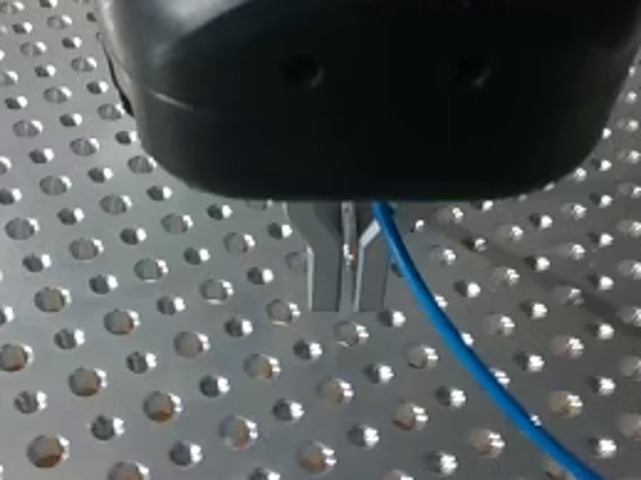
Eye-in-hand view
How much farther off is the point at (585, 330) than the point at (16, 340)? I need it in centimetres. Number only.
3.5
How far away does the point at (157, 273) sit from the point where this was shot? I need it in centimetres. Number only.
21.7
What is the true 3D distance from the point at (585, 330) to the point at (16, 340)? I need it in centimetres. Number only.
16.1
